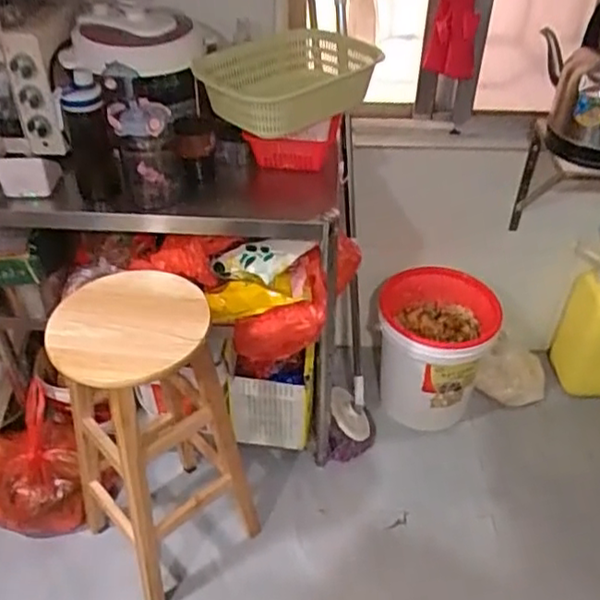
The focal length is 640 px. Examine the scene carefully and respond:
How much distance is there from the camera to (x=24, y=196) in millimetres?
1326

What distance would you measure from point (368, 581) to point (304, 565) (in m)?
0.153

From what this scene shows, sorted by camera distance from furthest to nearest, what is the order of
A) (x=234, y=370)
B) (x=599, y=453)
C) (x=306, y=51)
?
(x=599, y=453)
(x=234, y=370)
(x=306, y=51)

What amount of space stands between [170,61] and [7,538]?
1200 millimetres

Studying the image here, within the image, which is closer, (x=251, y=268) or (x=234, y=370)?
(x=251, y=268)

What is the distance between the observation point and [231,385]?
159.7 centimetres

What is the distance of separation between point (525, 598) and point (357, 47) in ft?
4.085

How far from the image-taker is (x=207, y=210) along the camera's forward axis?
4.230 feet

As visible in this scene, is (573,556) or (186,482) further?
(186,482)

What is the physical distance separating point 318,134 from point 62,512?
3.499 ft

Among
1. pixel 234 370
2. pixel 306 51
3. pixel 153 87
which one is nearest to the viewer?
pixel 153 87

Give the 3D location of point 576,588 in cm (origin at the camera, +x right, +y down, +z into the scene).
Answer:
(59.4, 61.9, 137.8)

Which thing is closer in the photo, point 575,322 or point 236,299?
point 236,299

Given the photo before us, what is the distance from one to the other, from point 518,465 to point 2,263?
138.6 cm

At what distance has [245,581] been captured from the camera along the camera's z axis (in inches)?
58.19

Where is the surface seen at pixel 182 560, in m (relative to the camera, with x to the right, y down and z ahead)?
(-0.291, 0.644, 1.584)

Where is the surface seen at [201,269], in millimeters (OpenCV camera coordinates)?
(-214, -67, 1400)

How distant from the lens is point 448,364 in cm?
166.2

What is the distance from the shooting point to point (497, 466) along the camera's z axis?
1746 millimetres

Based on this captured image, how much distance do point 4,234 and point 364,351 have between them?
49.23 inches

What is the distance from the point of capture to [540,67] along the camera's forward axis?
1.577m

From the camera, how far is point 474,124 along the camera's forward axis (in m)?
1.598

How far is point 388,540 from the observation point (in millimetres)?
1566
